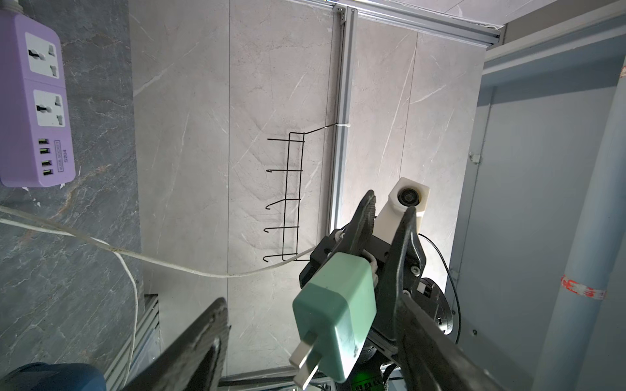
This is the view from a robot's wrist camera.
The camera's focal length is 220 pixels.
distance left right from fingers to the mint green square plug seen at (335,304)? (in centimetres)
right 1.0 cm

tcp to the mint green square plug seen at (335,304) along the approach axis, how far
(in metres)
0.005 m

